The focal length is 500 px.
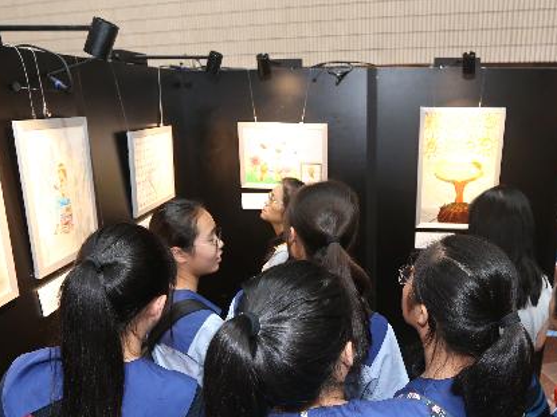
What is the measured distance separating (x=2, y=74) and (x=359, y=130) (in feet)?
8.33

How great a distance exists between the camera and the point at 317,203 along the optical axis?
235cm

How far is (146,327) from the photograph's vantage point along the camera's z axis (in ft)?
5.01

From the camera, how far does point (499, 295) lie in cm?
121

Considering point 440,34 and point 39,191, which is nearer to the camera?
point 39,191

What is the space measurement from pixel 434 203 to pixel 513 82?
1103mm

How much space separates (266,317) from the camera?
0.94 metres

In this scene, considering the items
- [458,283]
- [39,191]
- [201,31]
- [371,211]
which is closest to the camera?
[458,283]

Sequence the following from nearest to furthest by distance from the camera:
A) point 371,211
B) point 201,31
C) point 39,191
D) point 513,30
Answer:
point 39,191
point 371,211
point 513,30
point 201,31

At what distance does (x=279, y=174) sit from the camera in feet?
14.6

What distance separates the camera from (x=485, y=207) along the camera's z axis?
2475 mm

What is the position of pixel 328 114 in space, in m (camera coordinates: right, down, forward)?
(0.44, -0.77, 4.25)

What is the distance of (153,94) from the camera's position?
162 inches

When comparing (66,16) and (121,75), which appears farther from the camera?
(66,16)

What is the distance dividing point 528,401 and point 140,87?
338cm

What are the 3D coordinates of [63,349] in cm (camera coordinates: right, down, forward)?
(-53, 36, 133)

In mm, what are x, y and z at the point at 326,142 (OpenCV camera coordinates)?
(430, -542, 4255)

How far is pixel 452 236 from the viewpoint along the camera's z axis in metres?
1.37

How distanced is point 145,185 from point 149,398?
2562mm

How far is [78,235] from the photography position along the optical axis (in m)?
2.85

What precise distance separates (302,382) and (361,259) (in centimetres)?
351

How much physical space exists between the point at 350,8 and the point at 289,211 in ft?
17.5

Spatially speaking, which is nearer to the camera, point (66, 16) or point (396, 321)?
point (396, 321)
